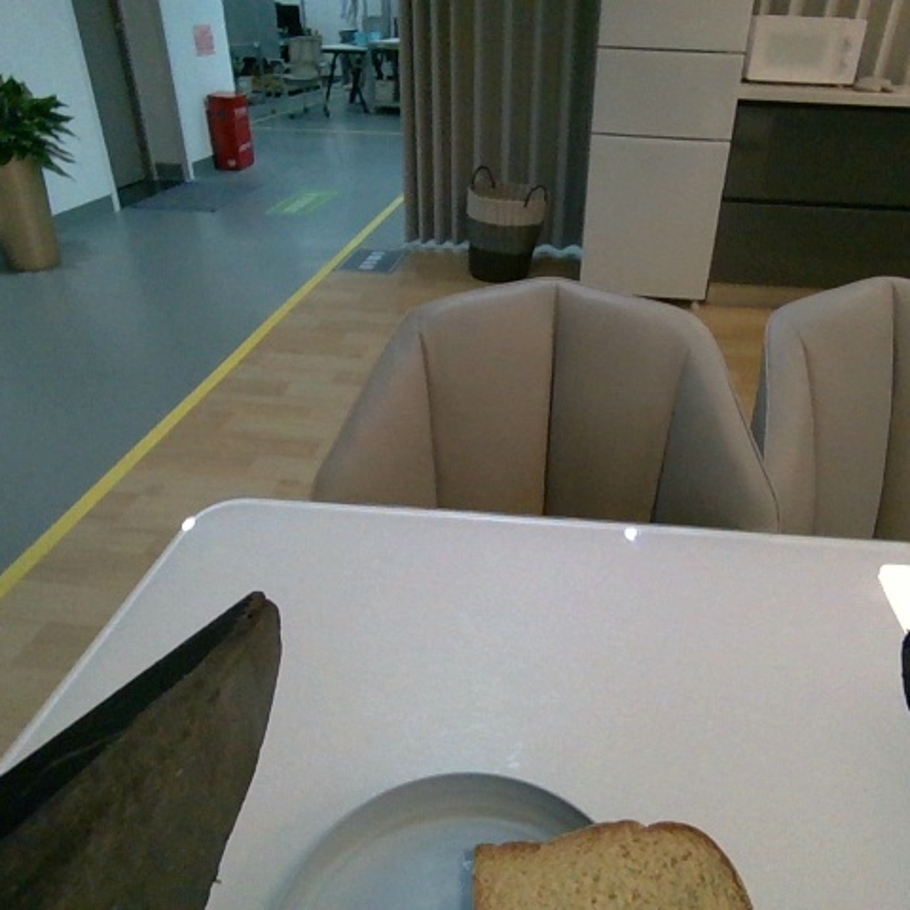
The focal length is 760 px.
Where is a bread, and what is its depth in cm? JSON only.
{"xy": [613, 871], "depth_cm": 38.6}
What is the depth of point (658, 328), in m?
0.78
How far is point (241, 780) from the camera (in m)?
0.09
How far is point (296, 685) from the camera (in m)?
0.56
